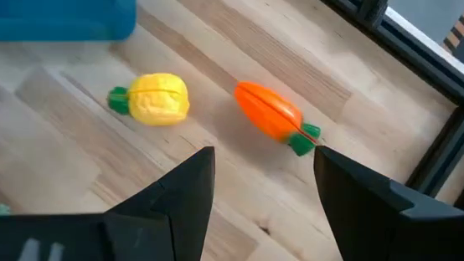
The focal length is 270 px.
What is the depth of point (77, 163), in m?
0.27
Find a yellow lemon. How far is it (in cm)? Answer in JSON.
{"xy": [157, 99], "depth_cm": 23.2}
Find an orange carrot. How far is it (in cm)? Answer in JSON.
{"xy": [275, 116], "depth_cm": 24.7}
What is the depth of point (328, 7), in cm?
29.4
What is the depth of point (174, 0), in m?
0.29
